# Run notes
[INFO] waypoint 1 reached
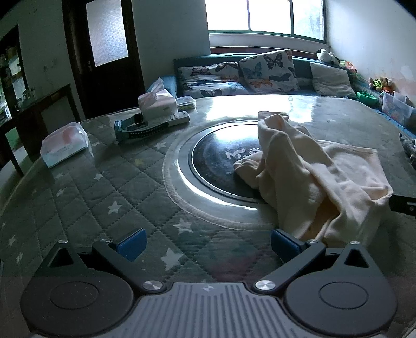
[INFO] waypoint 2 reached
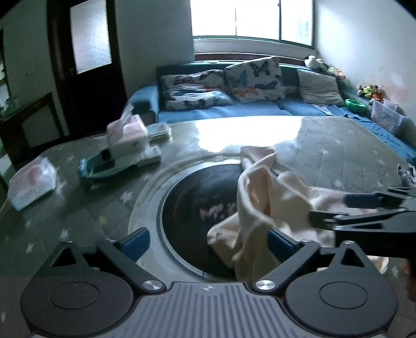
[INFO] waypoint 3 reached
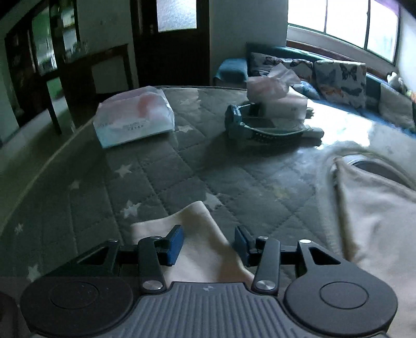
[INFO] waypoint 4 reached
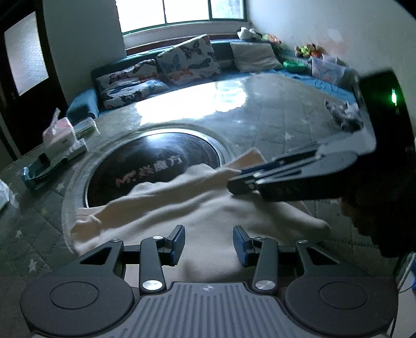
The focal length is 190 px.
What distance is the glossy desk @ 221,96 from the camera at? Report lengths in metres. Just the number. 0.497
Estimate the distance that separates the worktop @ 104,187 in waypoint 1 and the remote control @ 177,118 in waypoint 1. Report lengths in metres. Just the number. 0.229
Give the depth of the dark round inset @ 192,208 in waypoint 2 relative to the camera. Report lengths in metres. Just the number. 0.291
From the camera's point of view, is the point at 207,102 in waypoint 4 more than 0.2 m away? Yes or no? Yes
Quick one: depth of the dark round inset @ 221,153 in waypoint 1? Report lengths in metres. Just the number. 0.333
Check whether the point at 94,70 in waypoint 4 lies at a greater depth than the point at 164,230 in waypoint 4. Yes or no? Yes
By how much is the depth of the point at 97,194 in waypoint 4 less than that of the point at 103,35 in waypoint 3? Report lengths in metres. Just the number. 1.271
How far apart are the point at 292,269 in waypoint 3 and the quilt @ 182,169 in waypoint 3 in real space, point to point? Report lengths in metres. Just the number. 0.171
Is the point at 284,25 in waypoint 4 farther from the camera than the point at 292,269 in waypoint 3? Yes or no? Yes
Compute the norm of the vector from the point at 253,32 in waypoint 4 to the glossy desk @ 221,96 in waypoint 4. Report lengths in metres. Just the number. 2.291
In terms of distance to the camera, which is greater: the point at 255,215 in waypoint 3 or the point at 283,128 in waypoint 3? point at 283,128 in waypoint 3
